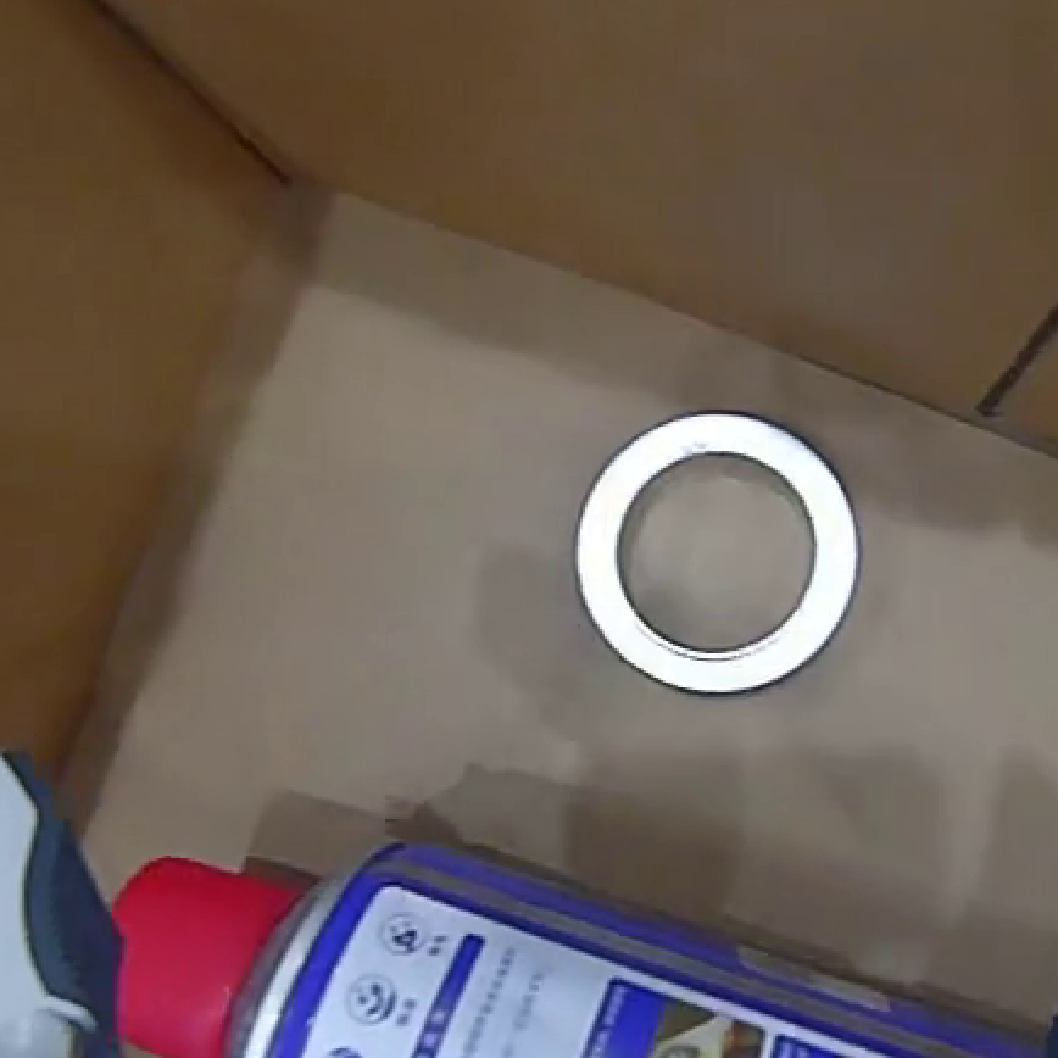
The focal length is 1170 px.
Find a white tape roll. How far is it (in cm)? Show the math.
Pixel: (713, 432)
Edge pixels: (576, 553), (856, 553)
Span in pixels = 856 - 576 = 280 px
Actual span: about 5.2 cm
Distance from the camera = focal length * actual span / span in pixels = 1170 * 5.2 / 280 = 21.7 cm
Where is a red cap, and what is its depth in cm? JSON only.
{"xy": [193, 925], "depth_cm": 18.8}
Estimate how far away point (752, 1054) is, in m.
0.17
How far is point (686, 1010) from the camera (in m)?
0.17
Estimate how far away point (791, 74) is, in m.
0.12
